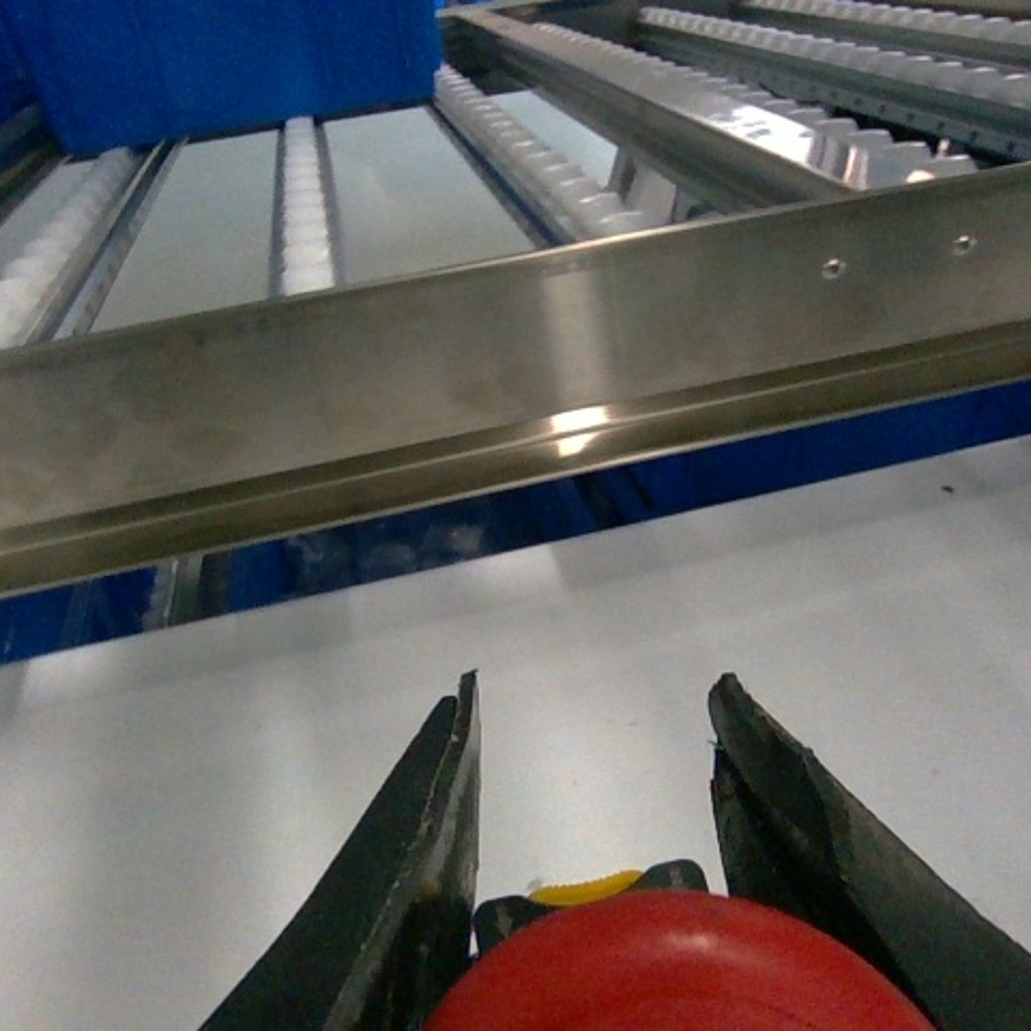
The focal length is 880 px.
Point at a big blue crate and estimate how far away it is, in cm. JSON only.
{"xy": [132, 74], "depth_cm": 66.0}
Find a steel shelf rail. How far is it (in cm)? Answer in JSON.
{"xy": [11, 471], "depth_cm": 30.4}
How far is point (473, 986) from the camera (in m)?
0.07
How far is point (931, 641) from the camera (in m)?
0.39
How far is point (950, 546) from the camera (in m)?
0.43
